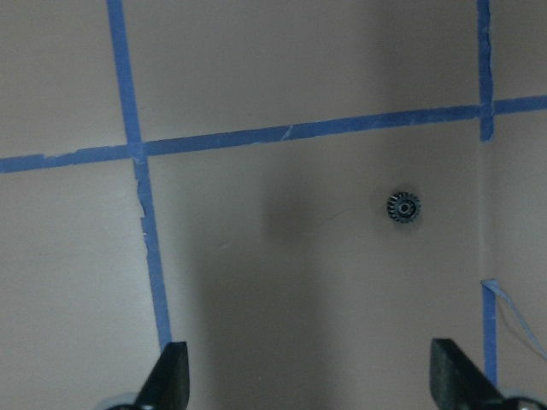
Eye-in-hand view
[request] How far does the arm still need to advance before the fingertips are even with the small black bearing gear at (403, 204)?
a: 13 cm b: 7 cm
[reply] a: 13 cm
[request] Work out whether, in its camera frame, the gripper shifts up or down to point straight at the small black bearing gear at (403, 204).
a: up b: down
[reply] a: up
[request] From the wrist camera, does the small black bearing gear at (403, 204) show up left or right of the gripper?
a: left b: right
[reply] b: right
